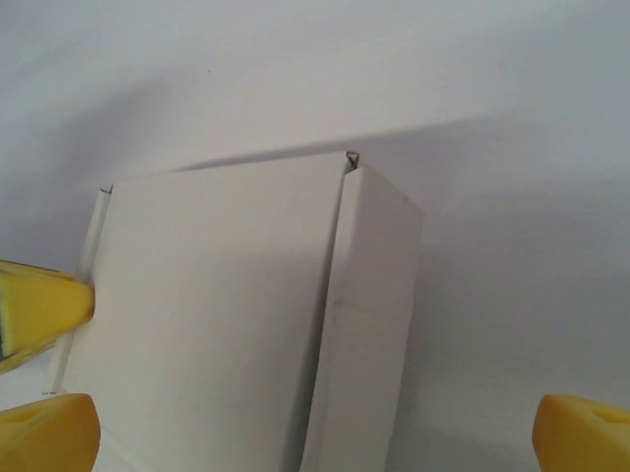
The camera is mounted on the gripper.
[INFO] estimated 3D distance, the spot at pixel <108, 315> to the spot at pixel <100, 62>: 10.0 inches
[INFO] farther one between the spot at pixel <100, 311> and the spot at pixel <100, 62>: The spot at pixel <100, 62>
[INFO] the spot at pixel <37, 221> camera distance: 13.2 inches
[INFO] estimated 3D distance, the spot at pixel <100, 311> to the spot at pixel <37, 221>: 7.6 inches
